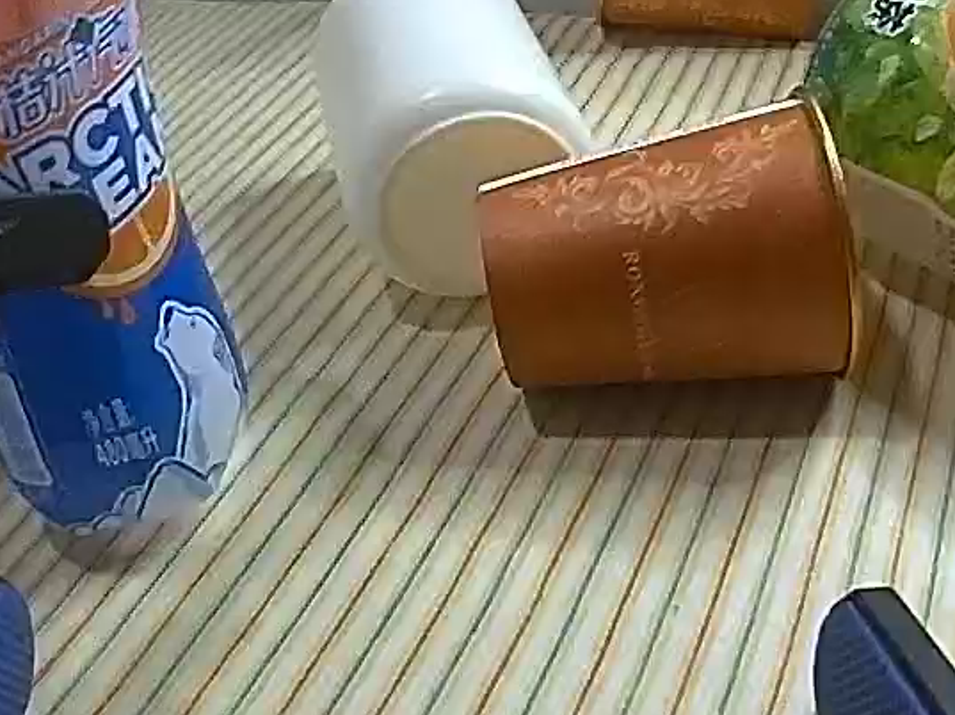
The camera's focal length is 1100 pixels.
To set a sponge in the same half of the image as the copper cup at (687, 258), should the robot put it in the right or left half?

Right

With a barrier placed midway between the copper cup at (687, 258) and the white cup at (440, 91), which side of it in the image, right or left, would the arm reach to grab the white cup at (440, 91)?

Left

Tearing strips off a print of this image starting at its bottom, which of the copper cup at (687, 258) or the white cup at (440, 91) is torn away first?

The copper cup

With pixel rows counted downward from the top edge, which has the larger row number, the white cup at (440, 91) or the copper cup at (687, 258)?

The copper cup

